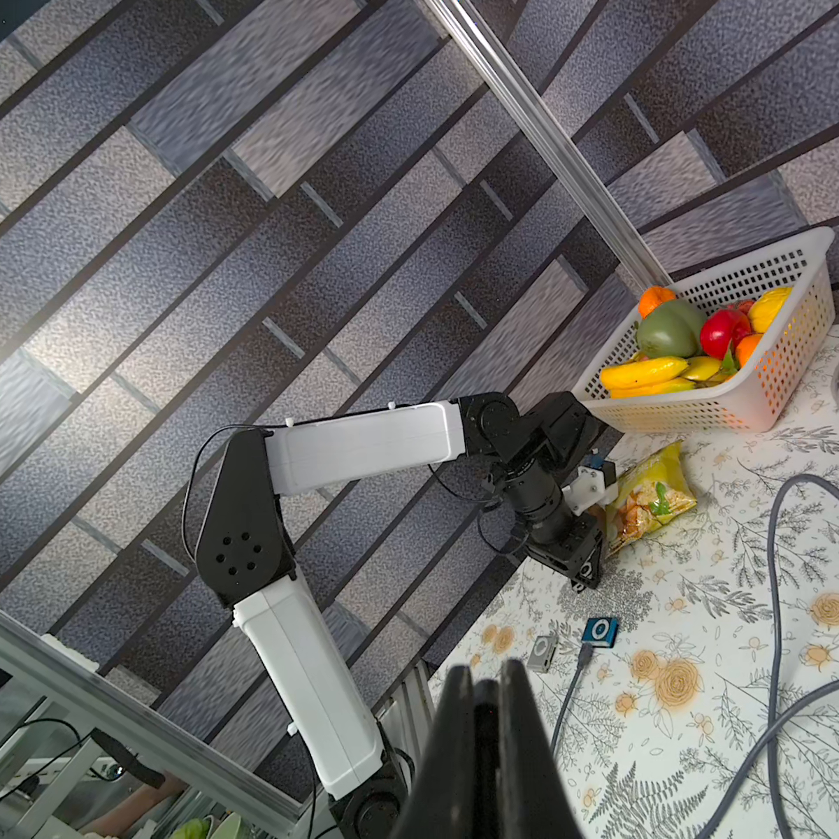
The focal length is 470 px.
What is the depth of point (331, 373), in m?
0.714
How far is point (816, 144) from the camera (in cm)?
51.2
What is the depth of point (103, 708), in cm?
63.4
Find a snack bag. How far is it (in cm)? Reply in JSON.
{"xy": [652, 487], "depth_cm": 57.7}
